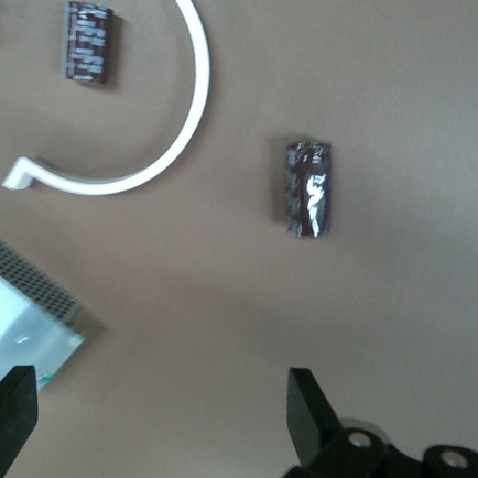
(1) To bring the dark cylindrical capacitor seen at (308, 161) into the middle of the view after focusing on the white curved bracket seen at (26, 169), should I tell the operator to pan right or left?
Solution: right
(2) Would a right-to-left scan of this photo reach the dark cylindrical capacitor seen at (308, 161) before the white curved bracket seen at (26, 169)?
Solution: yes
